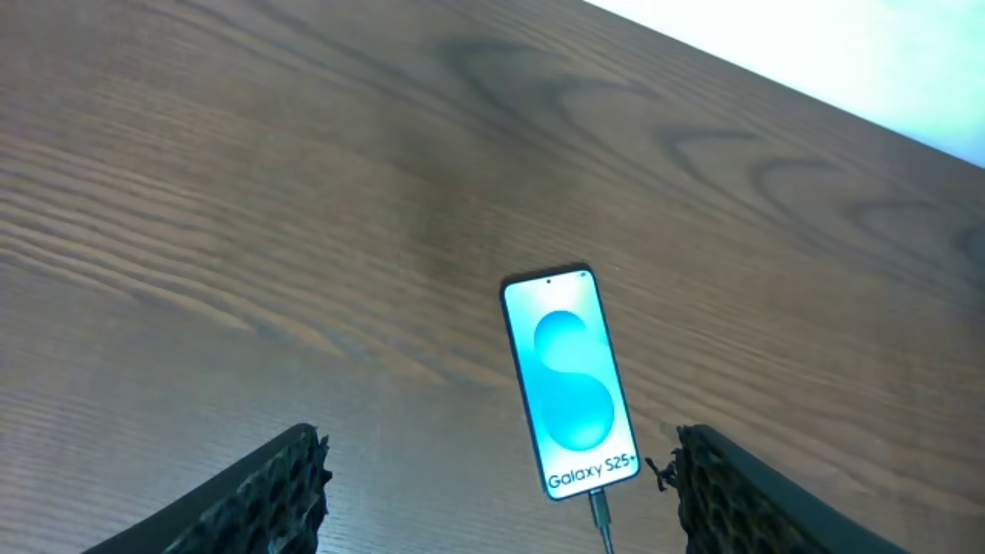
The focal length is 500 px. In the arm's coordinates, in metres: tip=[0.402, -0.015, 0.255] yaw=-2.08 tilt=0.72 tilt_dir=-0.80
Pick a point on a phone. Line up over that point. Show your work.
Phone: pixel (587, 453)
Where the gripper would land: (399, 409)
Gap right in the picture ~ 0.133 m
Gap up in the picture ~ -0.029 m
Picture right, in the arm's axes = (cos(yaw), sin(yaw)) = (cos(-2.08), sin(-2.08)) = (-0.487, -0.873)
Picture up, in the arm's axes = (-sin(yaw), cos(yaw)) = (0.873, -0.487)
Move = gap right * picture right + gap up * picture up = 0.133 * (-0.487, -0.873) + (-0.029) * (0.873, -0.487) = (-0.090, -0.102) m
New position = tip + move = (0.402, -0.015) + (-0.090, -0.102) = (0.312, -0.117) m
Length of the move = sqrt((-0.090)**2 + (-0.102)**2) = 0.136 m
Lined up to begin with (within 0.02 m)? 0.136 >= 0.02, so no
